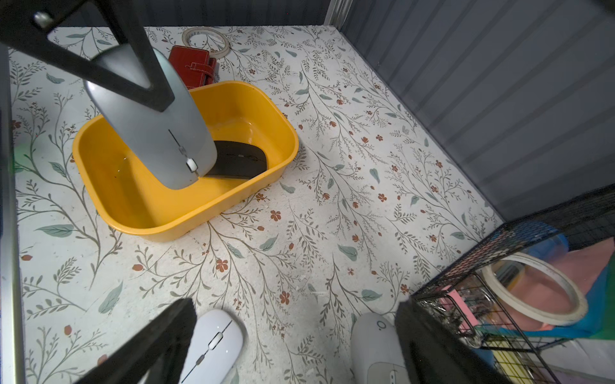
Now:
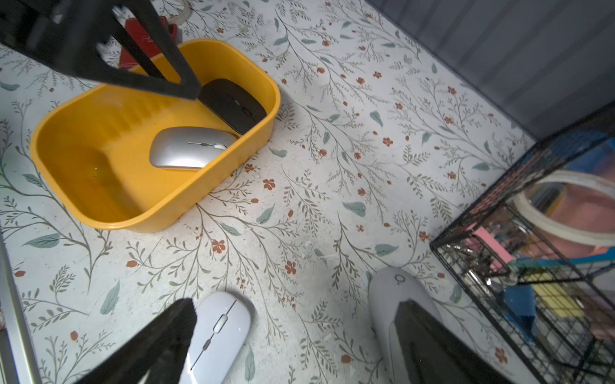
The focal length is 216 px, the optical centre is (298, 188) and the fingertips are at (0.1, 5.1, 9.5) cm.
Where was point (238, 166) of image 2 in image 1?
[251, 194]
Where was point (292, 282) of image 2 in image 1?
[284, 312]
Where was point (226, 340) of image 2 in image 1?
[217, 359]
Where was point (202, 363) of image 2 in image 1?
[193, 378]
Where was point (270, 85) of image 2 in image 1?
[289, 130]
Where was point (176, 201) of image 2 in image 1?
[193, 219]
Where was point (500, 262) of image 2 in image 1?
[468, 324]
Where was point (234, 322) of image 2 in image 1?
[228, 341]
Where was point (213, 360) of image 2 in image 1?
[203, 376]
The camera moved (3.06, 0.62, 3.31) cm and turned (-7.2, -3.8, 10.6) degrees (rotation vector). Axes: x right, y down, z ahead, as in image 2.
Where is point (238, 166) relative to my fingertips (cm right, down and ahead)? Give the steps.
Match in image 1: (251, 194)
Lens distortion: small
With the camera's turn undone = (251, 194) rotated by (7.2, 3.8, -10.6) degrees = (265, 174)
Parallax in x = 265 - 238 = 27 px
Pixels from centre = 265 - 298 = -33 px
Depth = (focal length * move right - pixels from centre * move ahead) / parallax = (216 * 3.06 - (-33) * 3.31) / 27 = (660.96 - (-109.23)) / 27 = 770.19 / 27 = 28.5 cm
Right of the camera ≈ -7.9 cm
Down from the camera ≈ -2.7 cm
Offset = (right, down, depth) - fingertips = (-7.9, -2.7, 28.5) - (0.1, 5.1, 9.5) = (-8.0, -7.8, 19.0) cm
Between the fingers? no
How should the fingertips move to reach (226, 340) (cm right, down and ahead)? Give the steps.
Match in image 1: (217, 359)
Lens distortion: small
With the camera's turn undone = (217, 359) rotated by (7.2, 3.8, -10.6) degrees = (266, 326)
Parallax in x = 266 - 226 = 40 px
Pixels from centre = 266 - 298 = -32 px
Depth = (focal length * move right - pixels from centre * move ahead) / parallax = (216 * 3.06 - (-32) * 3.31) / 40 = (660.96 - (-105.92)) / 40 = 766.88 / 40 = 19.2 cm
Right of the camera ≈ -6.4 cm
Down from the camera ≈ 12.7 cm
Offset = (right, down, depth) - fingertips = (-6.4, 12.7, 19.2) - (0.1, 5.1, 9.5) = (-6.5, 7.6, 9.7) cm
Between the fingers? no
